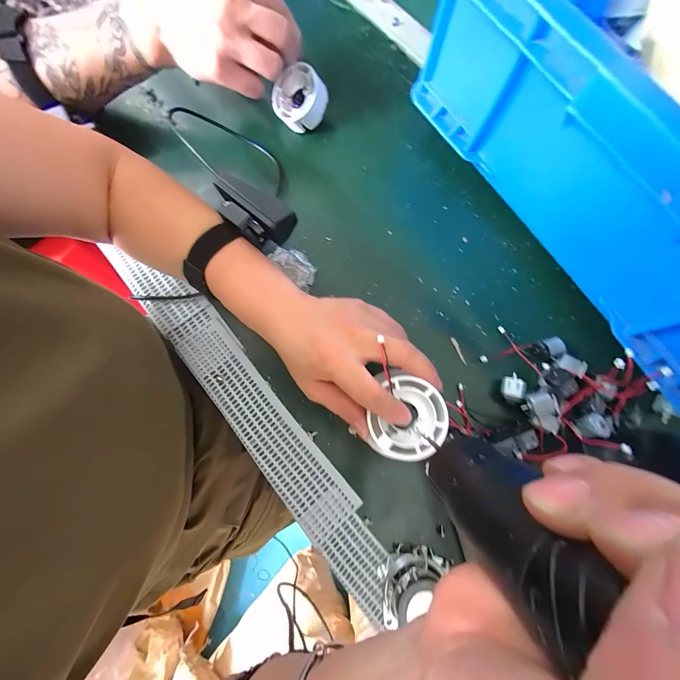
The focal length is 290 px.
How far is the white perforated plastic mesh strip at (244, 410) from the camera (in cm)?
27.4
